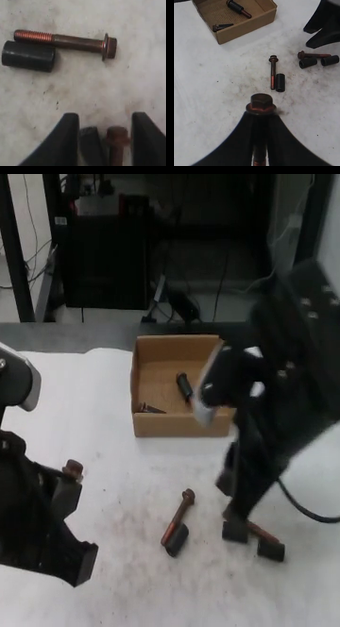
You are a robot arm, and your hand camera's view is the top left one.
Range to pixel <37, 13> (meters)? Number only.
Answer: 0.21
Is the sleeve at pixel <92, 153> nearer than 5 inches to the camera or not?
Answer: no
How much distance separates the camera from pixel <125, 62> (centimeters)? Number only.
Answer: 21
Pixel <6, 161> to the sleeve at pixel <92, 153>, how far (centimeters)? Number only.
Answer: 6
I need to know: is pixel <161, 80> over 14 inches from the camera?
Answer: no
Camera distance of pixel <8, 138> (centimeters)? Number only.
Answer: 21
